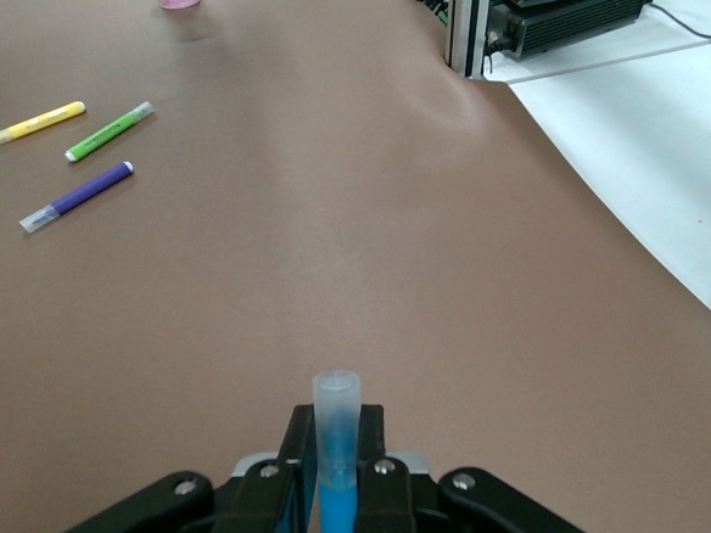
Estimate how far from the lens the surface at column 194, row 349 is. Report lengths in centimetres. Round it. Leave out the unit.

40

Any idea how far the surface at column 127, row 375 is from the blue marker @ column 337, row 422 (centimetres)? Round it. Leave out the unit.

31

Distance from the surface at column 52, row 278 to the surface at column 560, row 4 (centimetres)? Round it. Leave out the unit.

73

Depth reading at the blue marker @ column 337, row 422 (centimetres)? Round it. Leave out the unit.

15

